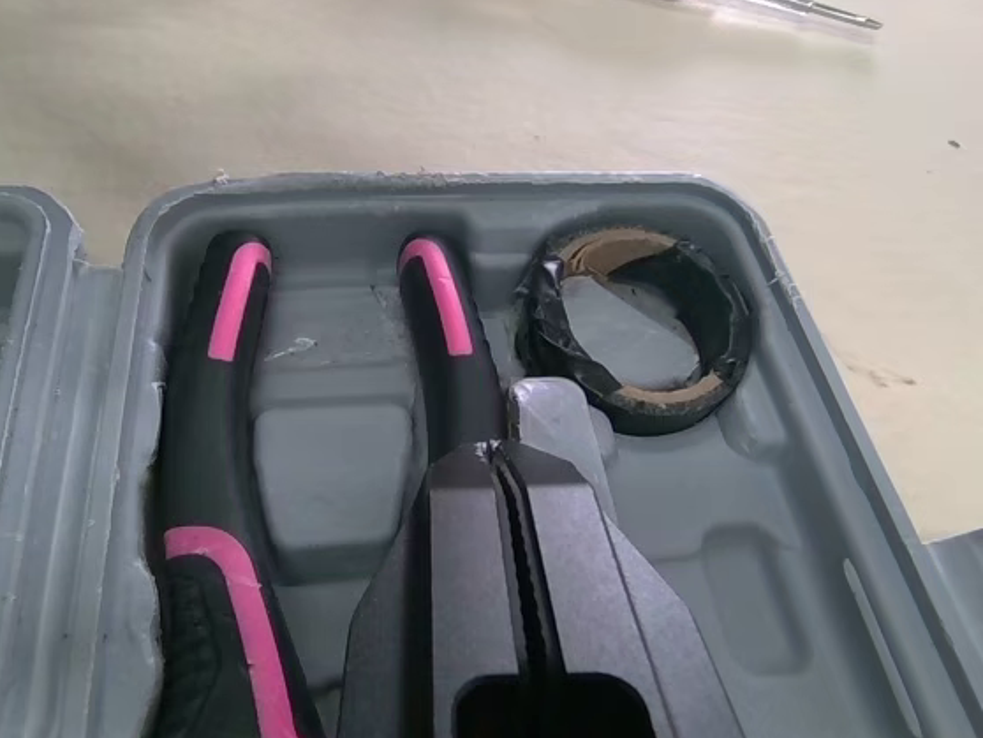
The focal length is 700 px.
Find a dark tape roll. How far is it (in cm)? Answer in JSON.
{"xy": [620, 254], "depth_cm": 14.0}
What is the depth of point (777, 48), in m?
0.201
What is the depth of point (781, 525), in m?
0.119
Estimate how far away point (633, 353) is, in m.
0.135
